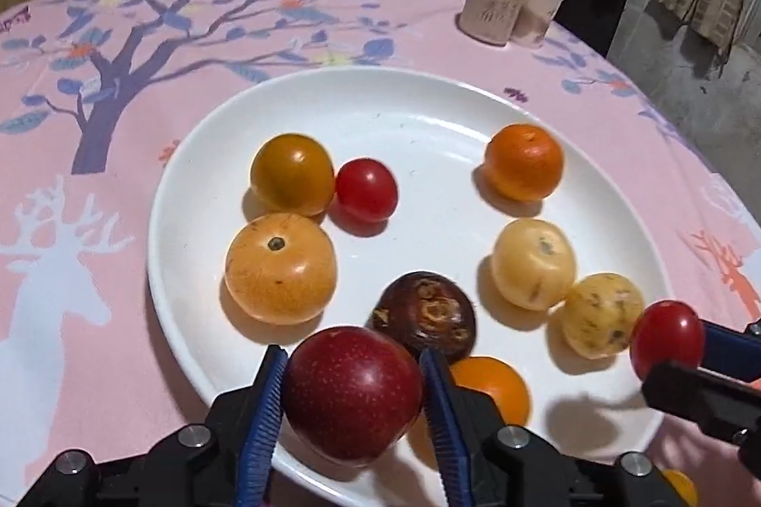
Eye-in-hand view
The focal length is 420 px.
If this photo were flipped left-to-right, on which side would the small orange located at [524, 160] appear, right or left? Left
Quick one: tapping the small orange located at [524, 160] to move it nearer the red apple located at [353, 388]. right or left side, as seen in the image? Right
With focus locked on the red apple, does the small orange located at [524, 160] sit in front of the focus or behind the focus? Behind the focus
